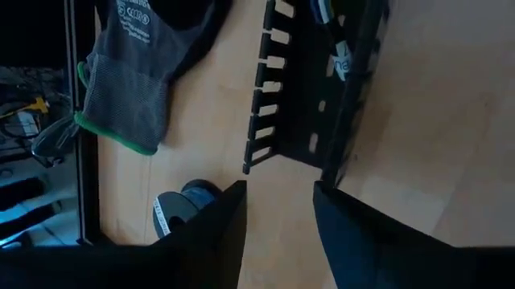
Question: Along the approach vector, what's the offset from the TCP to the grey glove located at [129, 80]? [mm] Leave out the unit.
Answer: 138

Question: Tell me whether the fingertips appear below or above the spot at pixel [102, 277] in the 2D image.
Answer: above

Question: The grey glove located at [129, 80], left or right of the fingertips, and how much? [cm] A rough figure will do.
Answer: 13 to the left

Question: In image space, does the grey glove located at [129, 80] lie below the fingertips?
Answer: no

